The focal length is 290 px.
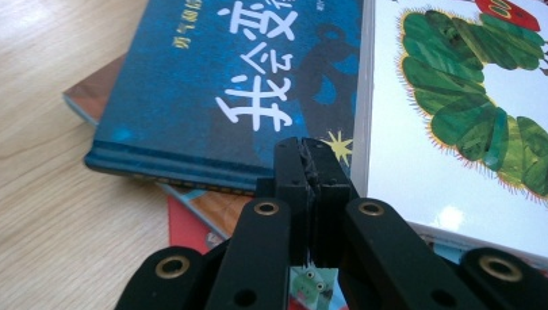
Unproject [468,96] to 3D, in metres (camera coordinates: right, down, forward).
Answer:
(0.092, -0.027, 0.139)

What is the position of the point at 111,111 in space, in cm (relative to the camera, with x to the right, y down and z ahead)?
(-6.6, -1.8, 11.7)

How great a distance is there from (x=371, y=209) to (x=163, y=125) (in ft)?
0.287

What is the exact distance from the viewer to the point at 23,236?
0.386ft

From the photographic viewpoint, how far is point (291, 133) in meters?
0.130

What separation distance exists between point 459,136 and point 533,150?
0.038m

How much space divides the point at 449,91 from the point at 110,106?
151mm

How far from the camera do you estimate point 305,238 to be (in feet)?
0.257

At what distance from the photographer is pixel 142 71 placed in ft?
0.421

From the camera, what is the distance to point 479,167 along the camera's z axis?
0.122m

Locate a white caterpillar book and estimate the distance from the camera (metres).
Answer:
[471,118], 0.133 metres

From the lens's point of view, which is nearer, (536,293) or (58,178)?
(536,293)

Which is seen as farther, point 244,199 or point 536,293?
point 244,199

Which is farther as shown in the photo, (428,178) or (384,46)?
(384,46)

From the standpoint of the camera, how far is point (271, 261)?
56 mm

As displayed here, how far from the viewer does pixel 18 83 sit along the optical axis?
0.145 meters

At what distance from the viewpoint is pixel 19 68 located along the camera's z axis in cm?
14.8

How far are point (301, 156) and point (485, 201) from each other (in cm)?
7.9
